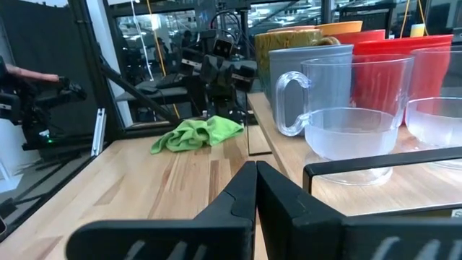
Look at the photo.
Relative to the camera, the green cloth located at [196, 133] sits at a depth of 664 millimeters.
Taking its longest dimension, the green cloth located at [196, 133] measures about 255 millimeters.
